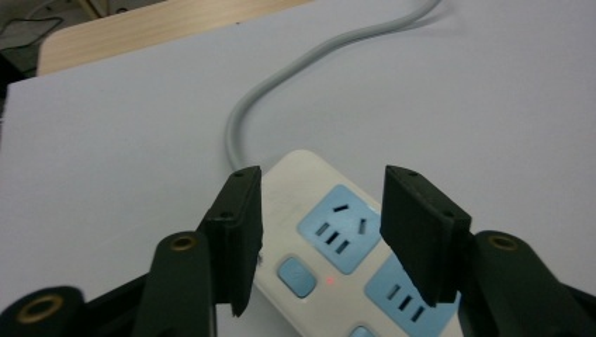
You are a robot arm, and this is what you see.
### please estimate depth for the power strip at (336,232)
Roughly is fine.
6 inches

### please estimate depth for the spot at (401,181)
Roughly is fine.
4 inches

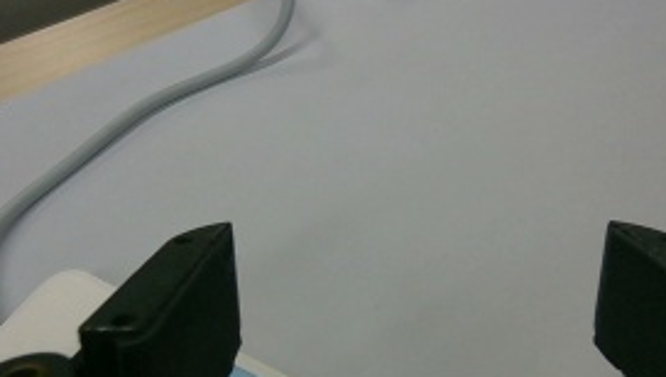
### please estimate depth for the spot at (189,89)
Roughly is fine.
12 inches

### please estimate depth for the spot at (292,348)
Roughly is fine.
8 inches

